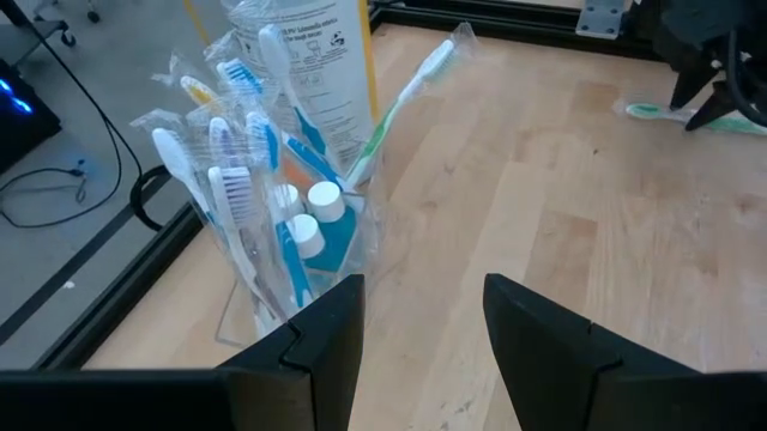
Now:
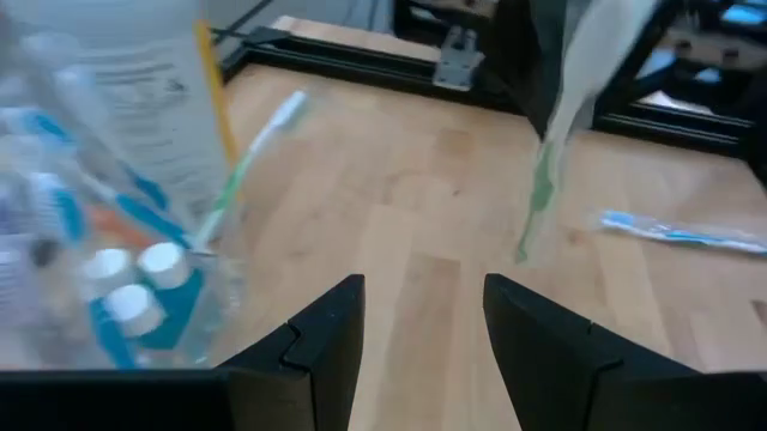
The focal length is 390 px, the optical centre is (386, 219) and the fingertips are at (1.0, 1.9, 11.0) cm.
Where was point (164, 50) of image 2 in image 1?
[331, 6]
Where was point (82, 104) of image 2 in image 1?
[270, 58]
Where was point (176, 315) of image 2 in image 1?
[333, 246]
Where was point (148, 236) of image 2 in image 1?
[312, 176]
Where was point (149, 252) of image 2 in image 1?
[314, 188]
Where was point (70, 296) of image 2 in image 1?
[267, 215]
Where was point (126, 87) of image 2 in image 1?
[301, 43]
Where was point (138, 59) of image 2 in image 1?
[311, 15]
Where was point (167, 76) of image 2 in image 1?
[332, 30]
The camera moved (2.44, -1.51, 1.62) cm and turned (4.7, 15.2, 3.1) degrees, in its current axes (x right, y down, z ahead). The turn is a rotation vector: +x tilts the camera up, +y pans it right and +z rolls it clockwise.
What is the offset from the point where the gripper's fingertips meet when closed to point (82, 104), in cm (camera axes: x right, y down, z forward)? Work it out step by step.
Match in image 1: (270, 58)
Lens distortion: small
Corrected for the turn = (270, 58) rotated by (-4.7, -15.2, -3.1) degrees = (142, 87)
Parallax in x = 142 - 82 = 60 px
Pixels from centre = 142 - 386 = -244 px
Depth = (focal length * move right - pixels from centre * move ahead) / parallax = (390 * 2.44 - (-244) * 1.62) / 60 = (951.6 - (-395.28)) / 60 = 1346.88 / 60 = 22.4 cm
Right of the camera ~ -17.7 cm
Down from the camera ~ -6.7 cm
Offset = (right, down, depth) - fingertips = (-17.7, -6.7, 22.4) - (1.0, 1.9, 11.0) = (-18.7, -8.6, 11.4) cm
Between the fingers? no
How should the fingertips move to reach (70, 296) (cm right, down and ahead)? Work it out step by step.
Match in image 1: (267, 215)
Lens distortion: too large to triangulate
Estimated depth ~ 18.8 cm
Right of the camera ~ -15.5 cm
Down from the camera ~ 3.8 cm
Offset = (right, down, depth) - fingertips = (-15.5, 3.8, 18.8) - (1.0, 1.9, 11.0) = (-16.5, 1.9, 7.8) cm
Between the fingers? no
